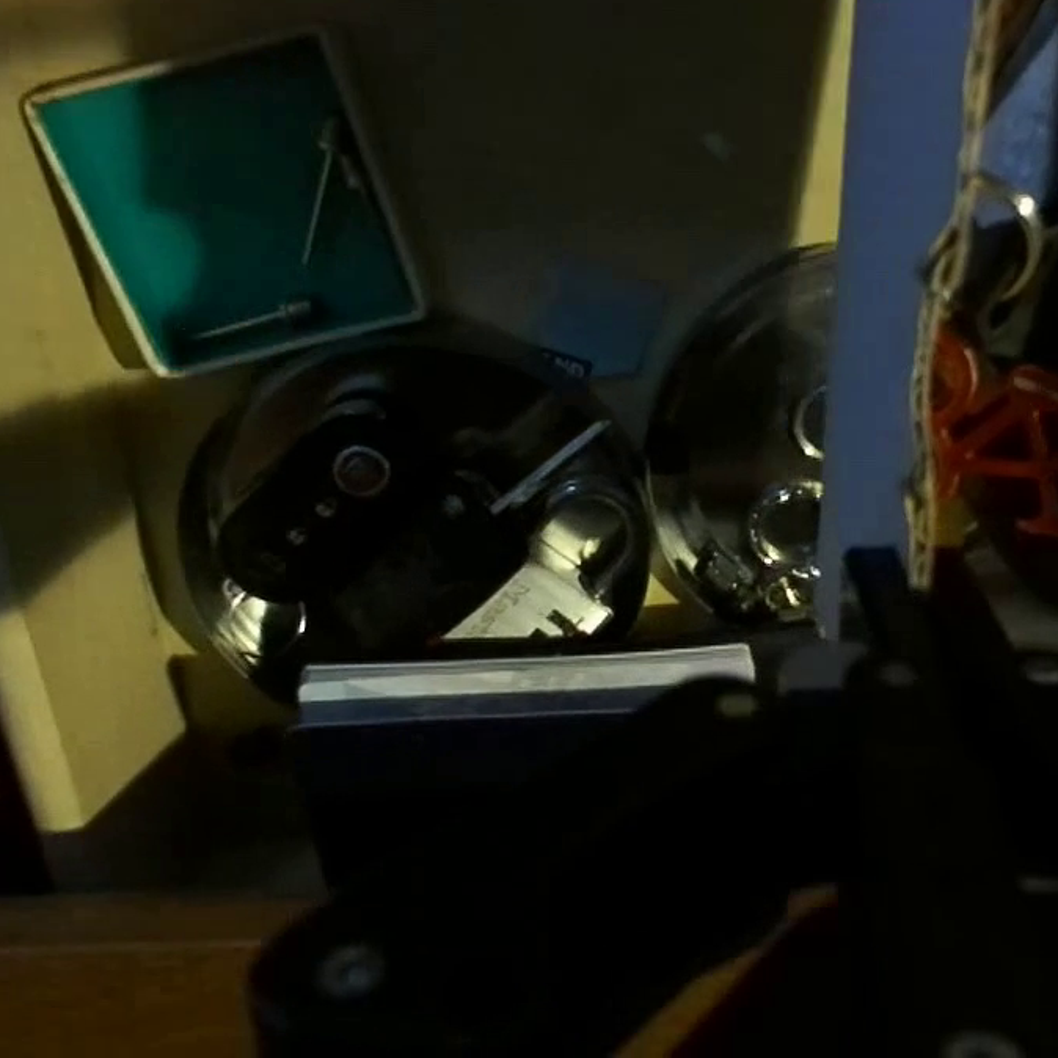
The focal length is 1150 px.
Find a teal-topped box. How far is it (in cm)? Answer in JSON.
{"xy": [209, 149], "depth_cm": 27.5}
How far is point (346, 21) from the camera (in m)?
0.271
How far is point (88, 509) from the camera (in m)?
0.296
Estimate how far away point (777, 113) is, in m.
0.287
